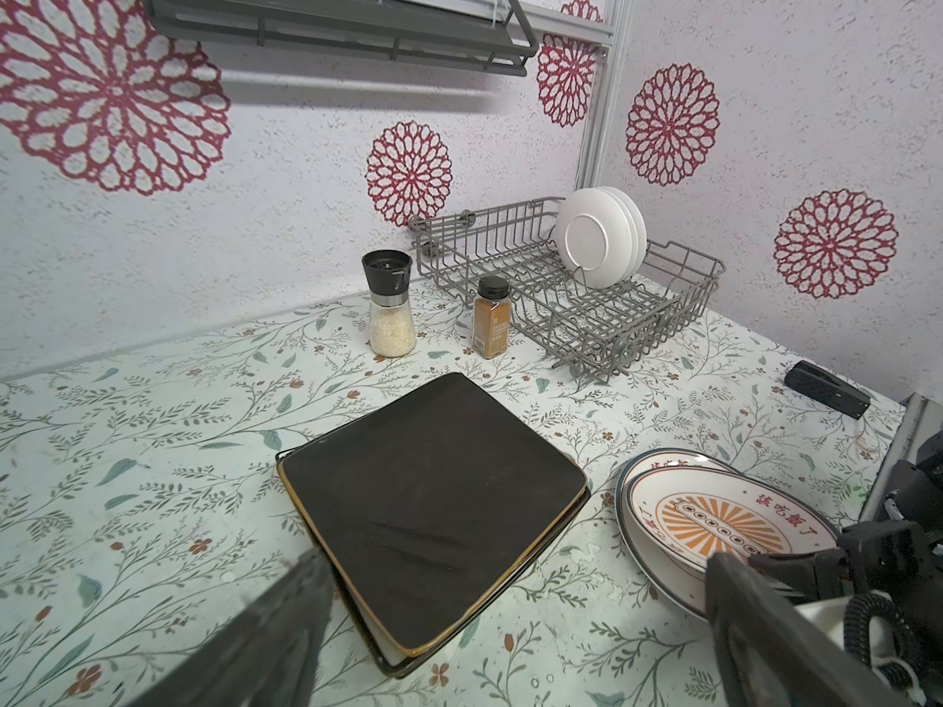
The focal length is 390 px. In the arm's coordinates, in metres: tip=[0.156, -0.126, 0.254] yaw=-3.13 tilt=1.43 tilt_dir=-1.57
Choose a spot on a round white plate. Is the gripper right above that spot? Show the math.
Round white plate: at (704, 511)
Going straight down, the gripper lands: below the picture
Error right in the picture ≈ 0.213 m
Error up in the picture ≈ 0.191 m
Picture right, in the arm's axes = (cos(yaw), sin(yaw)) = (cos(-3.13), sin(-3.13)) = (-1.000, -0.012)
Picture up, in the arm's axes = (-sin(yaw), cos(yaw)) = (0.012, -1.000)
Move = error right * picture right + error up * picture up = 0.213 * (-1.000, -0.012) + 0.191 * (0.012, -1.000) = (-0.211, -0.194) m
New position = tip + move = (0.156, -0.126) + (-0.211, -0.194) = (-0.055, -0.320) m
Length of the move = sqrt((-0.211)^2 + (-0.194)^2) = 0.287 m
Lined up (within 0.02 m)? 0.287 >= 0.02, so no
